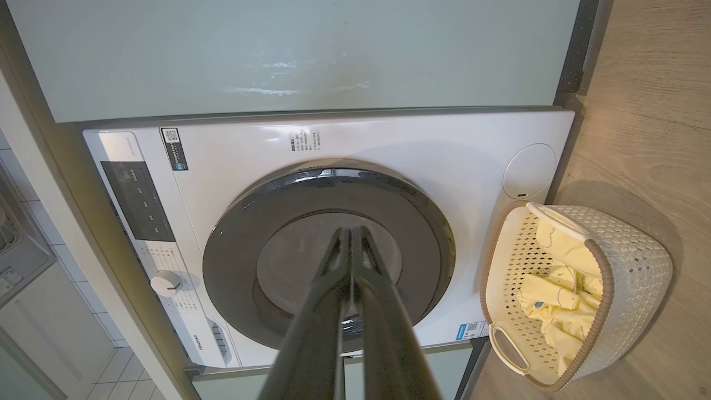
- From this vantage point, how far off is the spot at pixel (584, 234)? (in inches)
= 13.8
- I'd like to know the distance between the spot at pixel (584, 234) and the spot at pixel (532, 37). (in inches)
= 11.9
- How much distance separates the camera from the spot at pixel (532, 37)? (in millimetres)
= 404
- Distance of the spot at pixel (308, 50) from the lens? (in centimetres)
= 37.5
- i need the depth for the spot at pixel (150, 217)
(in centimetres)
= 45.3
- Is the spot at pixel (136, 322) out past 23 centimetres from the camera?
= Yes.
